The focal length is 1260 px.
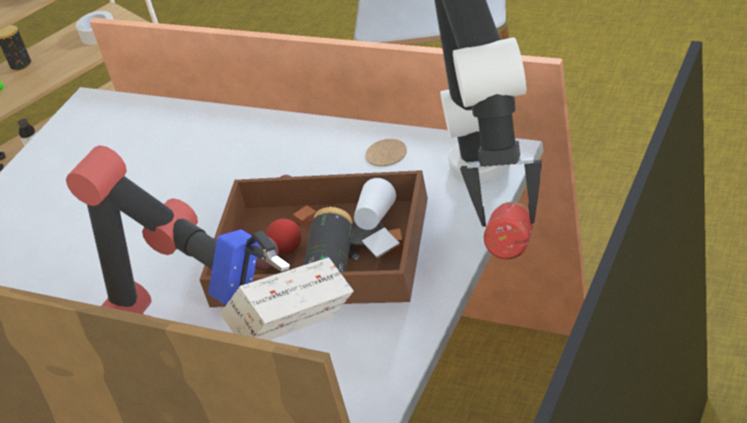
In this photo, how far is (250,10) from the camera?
15.662 ft

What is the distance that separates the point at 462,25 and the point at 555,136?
72.9cm

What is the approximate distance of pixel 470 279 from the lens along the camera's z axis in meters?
2.376

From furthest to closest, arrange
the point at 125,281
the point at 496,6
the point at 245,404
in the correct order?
the point at 496,6 → the point at 125,281 → the point at 245,404

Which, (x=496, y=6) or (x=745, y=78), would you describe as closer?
(x=496, y=6)

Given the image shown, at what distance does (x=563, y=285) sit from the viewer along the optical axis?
310.8cm

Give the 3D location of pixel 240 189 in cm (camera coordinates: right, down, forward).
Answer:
(-27.7, -4.5, 262.7)

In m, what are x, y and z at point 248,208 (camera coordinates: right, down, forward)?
(-0.264, -0.007, 2.658)

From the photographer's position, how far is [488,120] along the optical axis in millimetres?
2110

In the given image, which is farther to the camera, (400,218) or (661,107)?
(661,107)

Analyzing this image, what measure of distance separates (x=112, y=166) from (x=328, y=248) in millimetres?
479

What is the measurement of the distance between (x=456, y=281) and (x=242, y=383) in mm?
580

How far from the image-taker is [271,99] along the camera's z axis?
10.132 feet

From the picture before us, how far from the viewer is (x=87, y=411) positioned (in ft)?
7.260

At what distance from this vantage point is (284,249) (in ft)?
8.174

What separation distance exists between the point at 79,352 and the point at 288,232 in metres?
0.543

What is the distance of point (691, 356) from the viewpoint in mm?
2701
